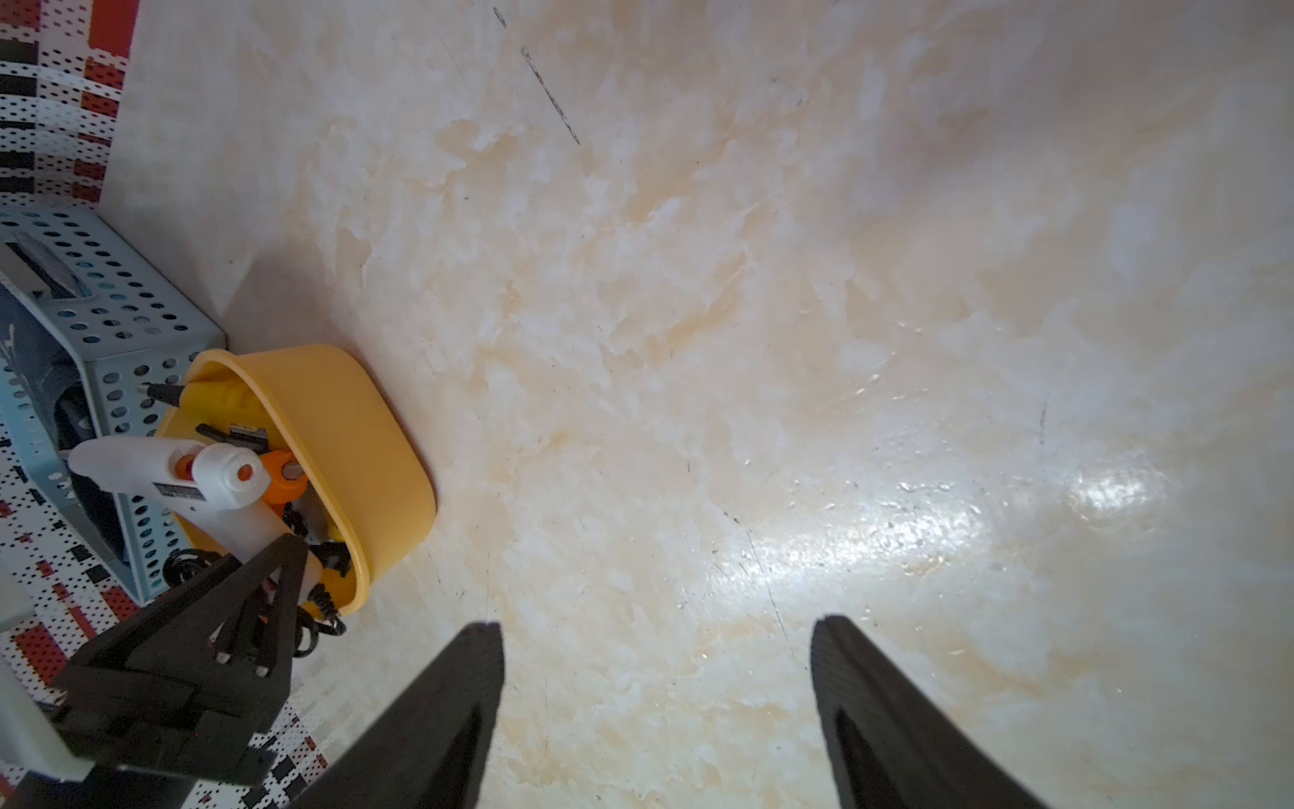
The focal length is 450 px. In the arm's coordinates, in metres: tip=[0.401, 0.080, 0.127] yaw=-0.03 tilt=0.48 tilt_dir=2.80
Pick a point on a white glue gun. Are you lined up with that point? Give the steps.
White glue gun: pixel (209, 481)
Going straight down, the gripper lands at: (774, 442)
Error right in the image ≈ -0.283 m
Error up in the image ≈ -0.043 m
Image right, in the arm's axes = (cos(yaw), sin(yaw)) = (cos(-0.03), sin(-0.03)) = (1.000, -0.030)
Image up, in the arm's axes = (-sin(yaw), cos(yaw)) = (0.030, 1.000)
Move = error right · image right + error up · image up = -0.283 · (1.000, -0.030) + (-0.043) · (0.030, 1.000) = (-0.284, -0.035) m
New position = tip + move = (0.401, 0.080) + (-0.284, -0.035) = (0.117, 0.045) m
Distance to move = √((-0.284)² + (-0.035)²) = 0.286 m
Lined up (within 0.02 m)? 0.286 ≥ 0.02, so no
